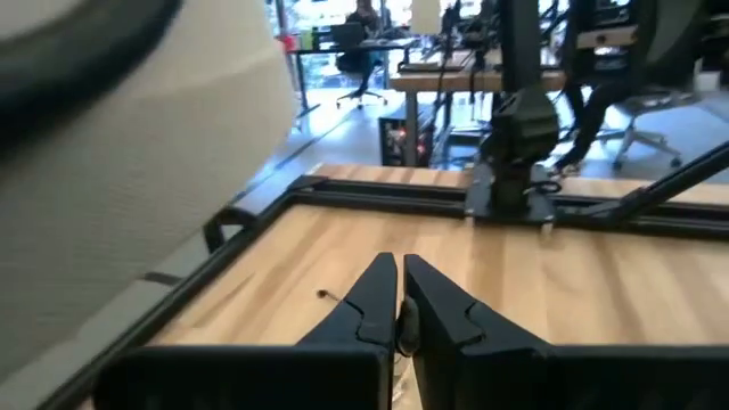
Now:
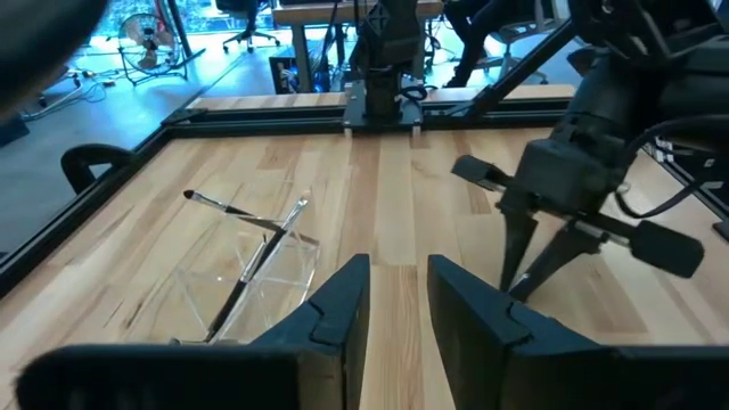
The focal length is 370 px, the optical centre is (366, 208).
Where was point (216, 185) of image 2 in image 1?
[334, 260]
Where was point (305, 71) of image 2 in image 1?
[413, 134]
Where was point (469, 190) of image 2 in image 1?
[617, 317]
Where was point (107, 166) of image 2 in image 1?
[237, 229]
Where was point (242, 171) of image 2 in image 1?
[358, 249]
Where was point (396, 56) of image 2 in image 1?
[535, 149]
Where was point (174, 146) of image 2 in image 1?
[295, 212]
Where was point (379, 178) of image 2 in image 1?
[505, 281]
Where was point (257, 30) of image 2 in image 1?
[369, 89]
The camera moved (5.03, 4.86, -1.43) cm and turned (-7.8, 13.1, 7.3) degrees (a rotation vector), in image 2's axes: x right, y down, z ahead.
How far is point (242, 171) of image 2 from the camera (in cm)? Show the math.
In image 1: (358, 249)
Lens distortion: small
Corrected for the turn = (358, 249) rotated by (7.8, -13.1, -7.3) degrees = (274, 205)
Disparity in y = 205 - 171 = 34 px
Pixels from centre = 205 - 208 = -3 px
Depth = (focal length * move down - pixels from centre * move ahead) / disparity = (370 * 4.86 - (-3) * (-1.43)) / 34 = (1798.2 - 4.29) / 34 = 1793.91 / 34 = 52.8 cm
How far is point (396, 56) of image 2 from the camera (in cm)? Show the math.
In image 1: (535, 149)
Lens distortion: small
Corrected for the turn = (535, 149) rotated by (7.8, -13.1, -7.3) degrees = (433, 87)
Disparity in x = 433 - 396 = 37 px
Pixels from centre = 433 - 366 = 67 px
Depth = (focal length * move right - pixels from centre * move ahead) / disparity = (370 * 5.03 - 67 * (-1.43)) / 37 = (1861.1 - (-95.81)) / 37 = 1956.91 / 37 = 52.9 cm
